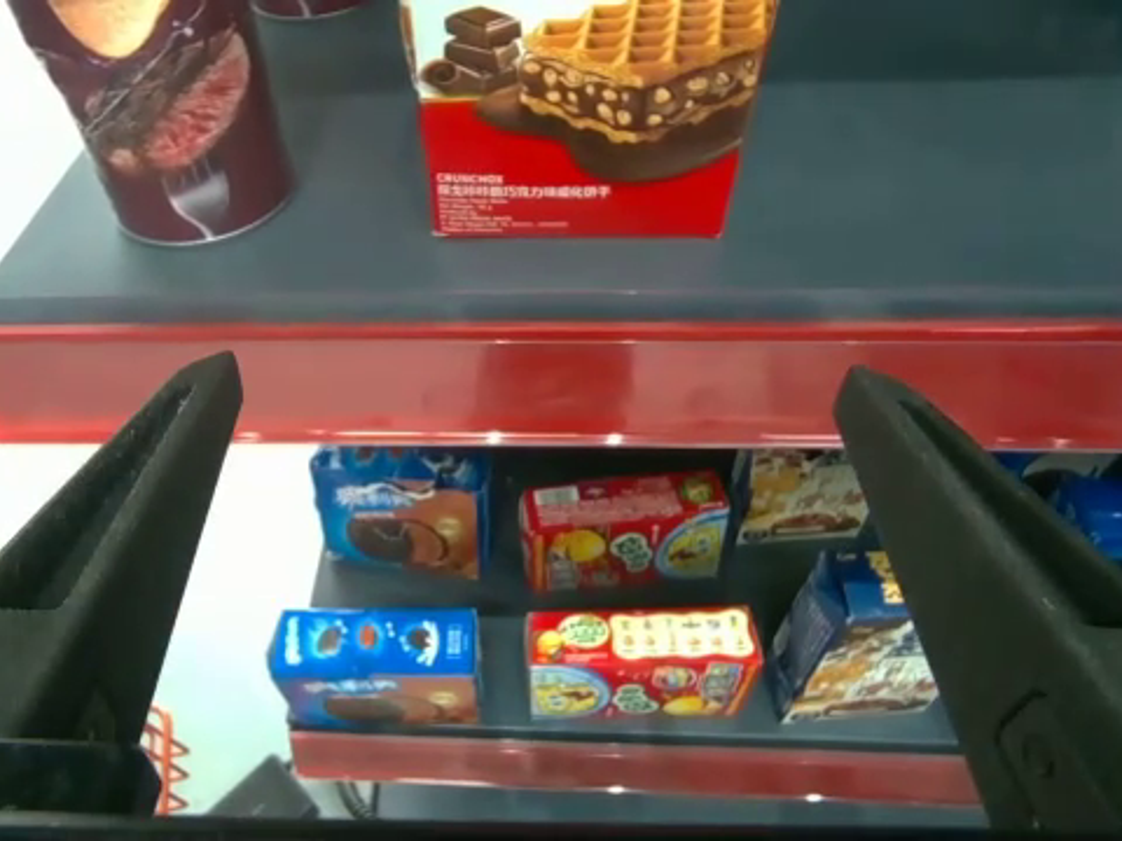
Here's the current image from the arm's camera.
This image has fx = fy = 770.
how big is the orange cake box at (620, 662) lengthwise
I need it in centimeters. 14.9 centimetres
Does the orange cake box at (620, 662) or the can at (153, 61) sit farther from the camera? the orange cake box
